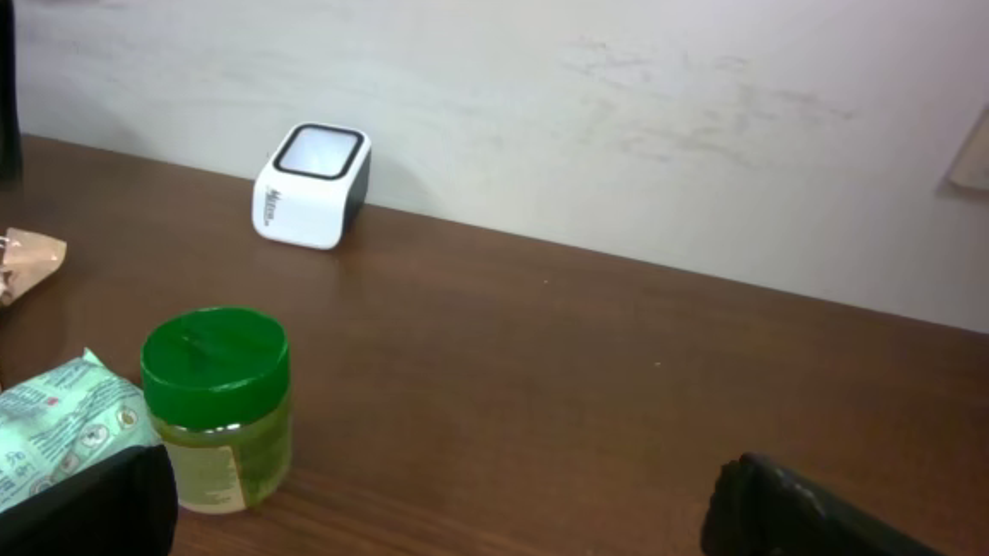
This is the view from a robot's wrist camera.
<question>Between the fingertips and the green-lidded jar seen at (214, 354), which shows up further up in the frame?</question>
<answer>the green-lidded jar seen at (214, 354)</answer>
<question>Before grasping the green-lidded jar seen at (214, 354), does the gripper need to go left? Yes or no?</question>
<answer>yes</answer>
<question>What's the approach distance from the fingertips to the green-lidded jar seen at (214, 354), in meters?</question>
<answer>0.145 m</answer>
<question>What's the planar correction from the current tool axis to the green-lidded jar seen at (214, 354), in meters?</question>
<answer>left 0.103 m, down 0.067 m</answer>
